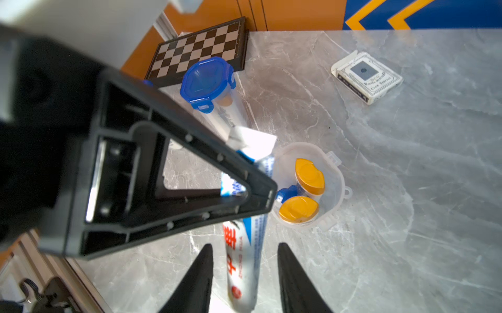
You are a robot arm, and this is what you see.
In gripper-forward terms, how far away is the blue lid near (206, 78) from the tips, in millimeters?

233

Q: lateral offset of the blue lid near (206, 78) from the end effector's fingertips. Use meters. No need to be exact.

left 0.06

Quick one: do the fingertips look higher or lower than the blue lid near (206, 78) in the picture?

lower

